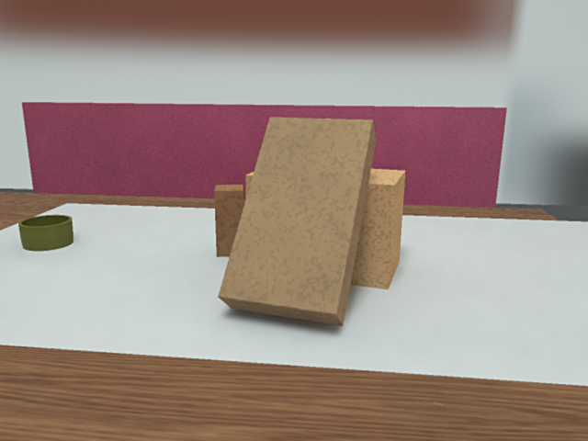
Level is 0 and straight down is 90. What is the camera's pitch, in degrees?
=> About 15 degrees
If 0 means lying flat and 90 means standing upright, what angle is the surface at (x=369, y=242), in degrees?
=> About 90 degrees
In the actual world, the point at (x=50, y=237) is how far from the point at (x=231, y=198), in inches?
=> About 6.8 inches
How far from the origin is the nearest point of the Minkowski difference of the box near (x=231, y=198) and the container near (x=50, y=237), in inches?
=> About 5.5 inches
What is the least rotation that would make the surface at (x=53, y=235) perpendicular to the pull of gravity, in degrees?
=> About 89 degrees
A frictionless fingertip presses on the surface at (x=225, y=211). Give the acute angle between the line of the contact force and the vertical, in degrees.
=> About 90 degrees
